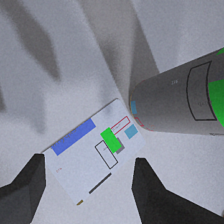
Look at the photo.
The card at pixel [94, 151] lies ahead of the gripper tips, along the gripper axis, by 0.04 m.
